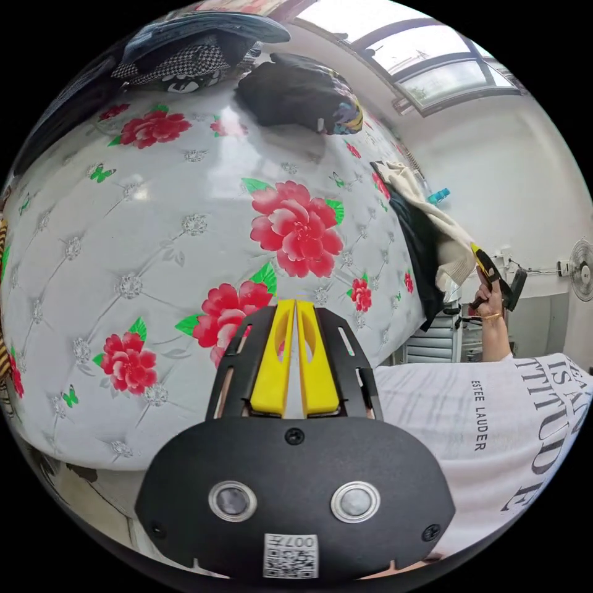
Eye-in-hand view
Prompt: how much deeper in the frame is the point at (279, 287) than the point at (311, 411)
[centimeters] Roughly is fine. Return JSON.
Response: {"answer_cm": 22}

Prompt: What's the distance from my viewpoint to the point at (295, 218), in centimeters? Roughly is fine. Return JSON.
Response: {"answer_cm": 31}

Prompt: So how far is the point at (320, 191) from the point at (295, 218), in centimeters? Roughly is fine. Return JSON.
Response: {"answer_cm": 13}

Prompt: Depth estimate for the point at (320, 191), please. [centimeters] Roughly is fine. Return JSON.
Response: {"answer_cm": 36}

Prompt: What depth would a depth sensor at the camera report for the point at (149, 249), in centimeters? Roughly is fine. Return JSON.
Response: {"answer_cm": 17}

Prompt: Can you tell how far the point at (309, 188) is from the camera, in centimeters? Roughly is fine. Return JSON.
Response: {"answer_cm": 34}

